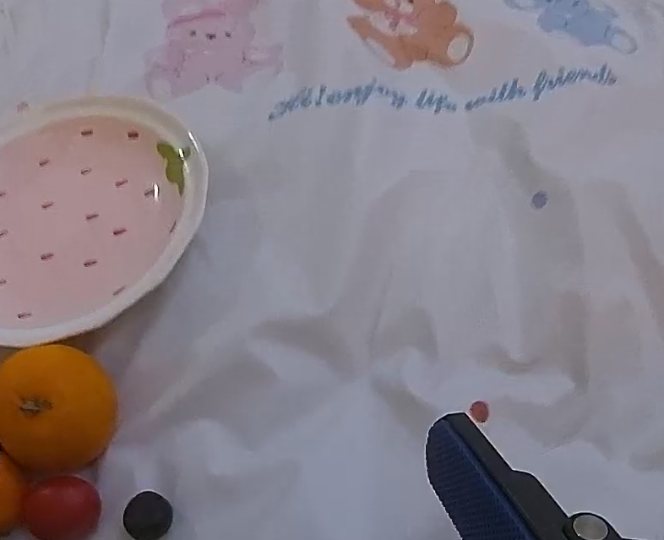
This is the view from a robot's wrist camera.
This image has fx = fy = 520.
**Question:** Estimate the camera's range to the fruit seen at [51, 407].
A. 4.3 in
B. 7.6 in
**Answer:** B

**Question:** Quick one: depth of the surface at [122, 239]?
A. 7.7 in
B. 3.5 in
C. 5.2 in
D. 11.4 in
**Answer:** D

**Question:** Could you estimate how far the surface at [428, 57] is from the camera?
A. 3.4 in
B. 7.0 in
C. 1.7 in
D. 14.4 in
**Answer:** D

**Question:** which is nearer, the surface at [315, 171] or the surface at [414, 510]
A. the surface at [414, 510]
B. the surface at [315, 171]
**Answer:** A

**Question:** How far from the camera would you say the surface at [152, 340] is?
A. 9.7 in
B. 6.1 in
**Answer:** A

